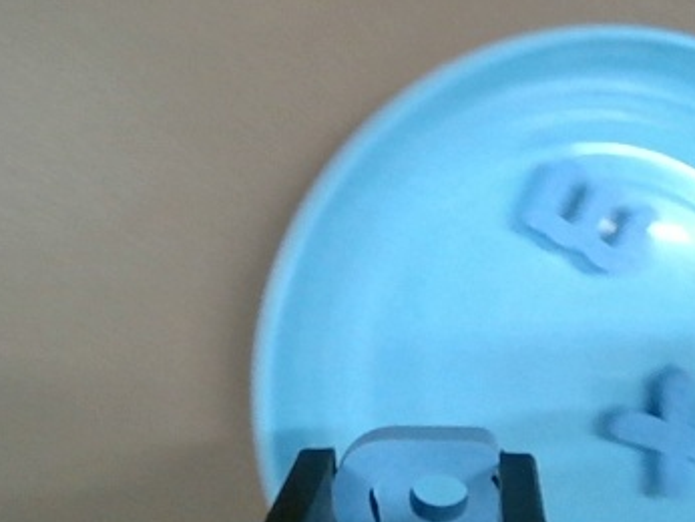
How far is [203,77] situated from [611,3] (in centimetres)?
12.6

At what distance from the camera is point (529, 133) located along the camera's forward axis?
0.733ft

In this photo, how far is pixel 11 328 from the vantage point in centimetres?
23.3

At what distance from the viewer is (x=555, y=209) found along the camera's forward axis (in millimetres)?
219

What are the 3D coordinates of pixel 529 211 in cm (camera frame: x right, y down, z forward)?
(5.3, -1.4, 22.0)

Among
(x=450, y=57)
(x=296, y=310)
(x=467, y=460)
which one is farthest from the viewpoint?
(x=450, y=57)

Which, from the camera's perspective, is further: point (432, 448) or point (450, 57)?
point (450, 57)

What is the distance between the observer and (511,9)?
0.232 meters

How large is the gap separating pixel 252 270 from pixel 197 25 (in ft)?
0.240

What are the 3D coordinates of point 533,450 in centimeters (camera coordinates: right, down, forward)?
(5.5, 5.6, 22.6)

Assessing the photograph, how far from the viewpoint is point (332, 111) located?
9.14 inches

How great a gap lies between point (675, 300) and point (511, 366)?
0.055 m

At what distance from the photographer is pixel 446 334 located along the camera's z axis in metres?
0.227

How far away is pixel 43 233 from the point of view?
0.765 ft

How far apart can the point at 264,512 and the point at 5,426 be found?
0.075 m

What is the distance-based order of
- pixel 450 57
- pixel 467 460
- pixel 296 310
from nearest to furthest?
pixel 467 460 → pixel 296 310 → pixel 450 57

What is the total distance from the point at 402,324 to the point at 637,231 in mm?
74

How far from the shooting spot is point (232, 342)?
232mm

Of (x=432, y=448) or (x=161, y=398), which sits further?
(x=161, y=398)

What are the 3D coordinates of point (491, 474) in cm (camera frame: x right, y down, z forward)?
(2.8, 4.2, 15.1)

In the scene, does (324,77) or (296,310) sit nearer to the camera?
(296,310)

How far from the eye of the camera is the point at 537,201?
22.0 cm

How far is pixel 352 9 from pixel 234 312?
0.096 meters
